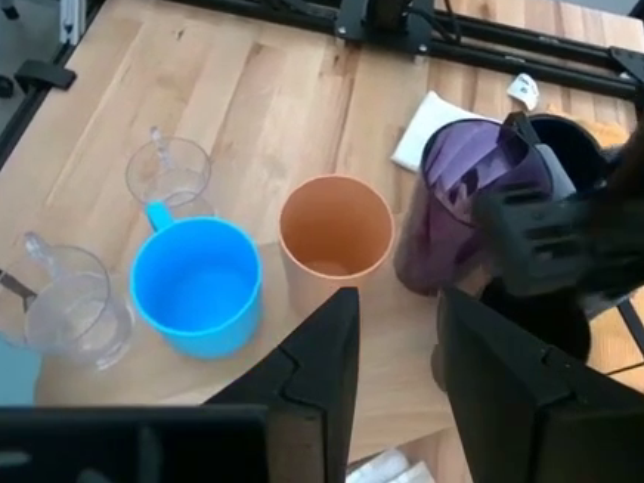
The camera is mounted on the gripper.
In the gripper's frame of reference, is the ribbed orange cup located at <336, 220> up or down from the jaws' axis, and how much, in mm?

Down by 69 mm

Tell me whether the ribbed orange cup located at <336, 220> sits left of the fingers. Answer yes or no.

Yes

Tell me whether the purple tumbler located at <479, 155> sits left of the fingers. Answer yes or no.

No

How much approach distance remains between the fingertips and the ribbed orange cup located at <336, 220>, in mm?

Approx. 243 mm

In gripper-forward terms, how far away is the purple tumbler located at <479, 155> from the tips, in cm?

Approx. 24.4 cm

